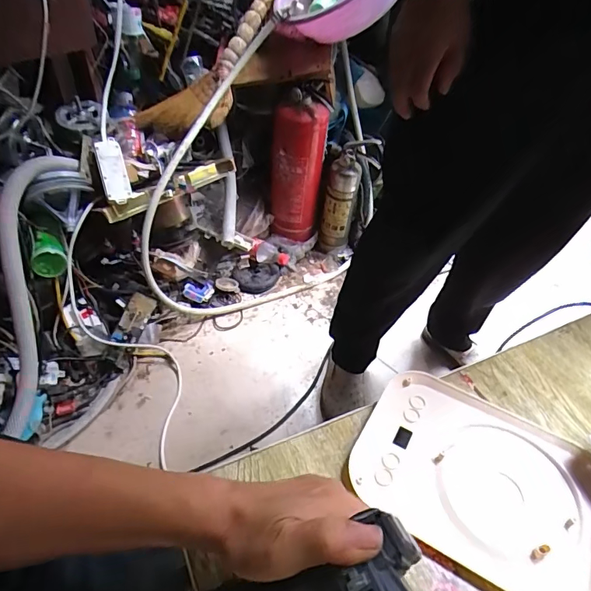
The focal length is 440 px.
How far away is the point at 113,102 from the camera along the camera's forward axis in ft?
3.907

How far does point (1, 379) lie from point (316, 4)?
3.654ft

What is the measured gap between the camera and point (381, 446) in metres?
0.434

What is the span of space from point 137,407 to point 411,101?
80.4 centimetres

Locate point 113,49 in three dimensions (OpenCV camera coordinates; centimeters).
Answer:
(-42.6, -57.5, 102.5)

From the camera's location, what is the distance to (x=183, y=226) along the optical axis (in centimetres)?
115.6

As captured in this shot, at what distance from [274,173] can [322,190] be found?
0.547ft

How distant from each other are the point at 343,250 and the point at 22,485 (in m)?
1.140

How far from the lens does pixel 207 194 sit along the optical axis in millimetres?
1192

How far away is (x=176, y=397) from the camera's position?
0.984m

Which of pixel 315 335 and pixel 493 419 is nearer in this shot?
pixel 493 419

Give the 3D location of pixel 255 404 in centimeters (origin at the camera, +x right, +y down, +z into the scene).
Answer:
(-9.1, 24.9, 100.1)

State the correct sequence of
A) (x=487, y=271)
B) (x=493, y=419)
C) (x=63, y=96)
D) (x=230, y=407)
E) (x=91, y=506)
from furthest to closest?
(x=63, y=96) → (x=230, y=407) → (x=487, y=271) → (x=493, y=419) → (x=91, y=506)

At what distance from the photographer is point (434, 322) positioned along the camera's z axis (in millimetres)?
1087

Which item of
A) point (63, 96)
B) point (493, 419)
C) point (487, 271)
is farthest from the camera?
point (63, 96)

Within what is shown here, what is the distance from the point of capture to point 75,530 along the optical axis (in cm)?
29.1

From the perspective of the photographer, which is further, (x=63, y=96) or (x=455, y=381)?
(x=63, y=96)

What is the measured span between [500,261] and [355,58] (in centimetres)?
78.5

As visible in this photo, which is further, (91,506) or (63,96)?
(63,96)

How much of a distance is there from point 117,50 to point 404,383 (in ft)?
3.191

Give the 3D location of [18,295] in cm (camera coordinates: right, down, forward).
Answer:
(-57.6, 0.1, 91.1)

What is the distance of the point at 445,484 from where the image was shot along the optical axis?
0.416 m

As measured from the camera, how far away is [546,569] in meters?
0.364
